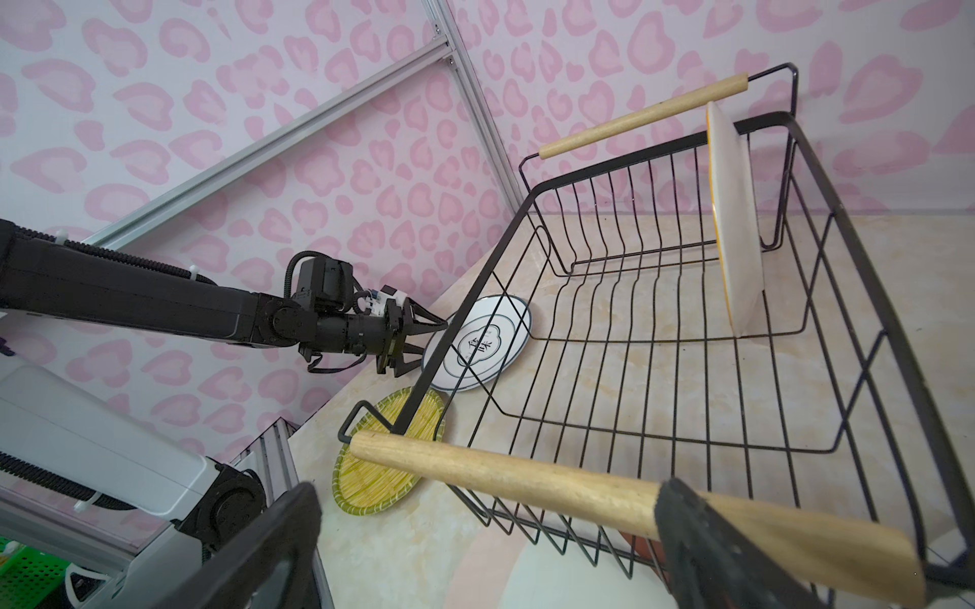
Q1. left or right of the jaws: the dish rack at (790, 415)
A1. Relative to the end effector, the dish rack falls on the right.

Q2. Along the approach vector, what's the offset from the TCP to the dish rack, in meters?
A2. The remaining forward travel before the fingers are even with the dish rack is 0.163 m.

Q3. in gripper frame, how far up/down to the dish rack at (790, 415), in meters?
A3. The up/down move of the end effector in its own frame that lines it up with the dish rack at (790, 415) is 0.127 m down.

